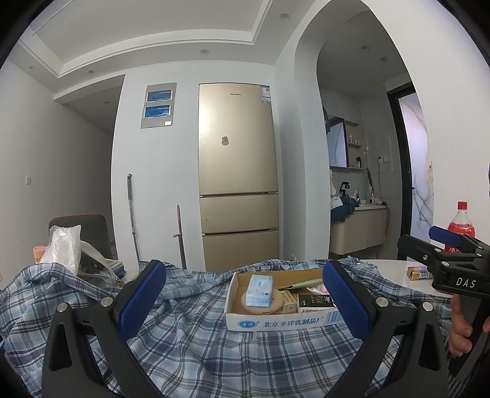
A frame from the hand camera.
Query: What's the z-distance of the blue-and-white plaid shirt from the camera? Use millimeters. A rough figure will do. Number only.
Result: 240
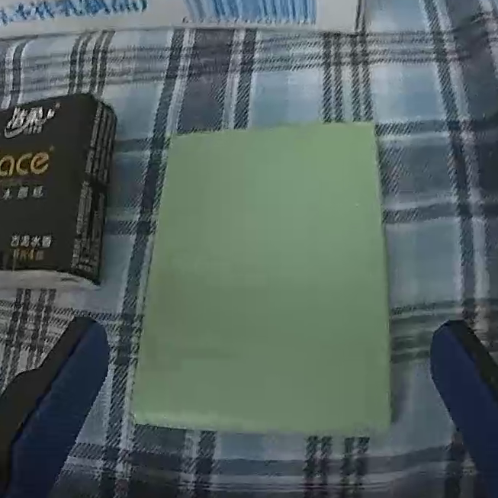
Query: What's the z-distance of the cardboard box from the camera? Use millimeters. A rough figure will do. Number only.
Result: 165
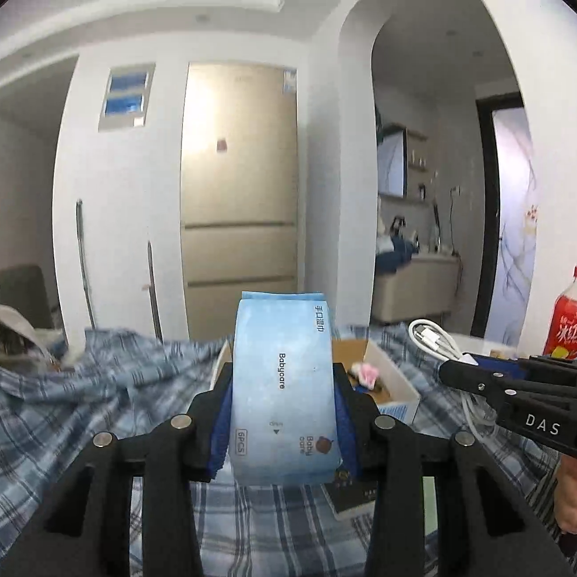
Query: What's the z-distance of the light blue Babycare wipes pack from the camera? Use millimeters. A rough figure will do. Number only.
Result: 107
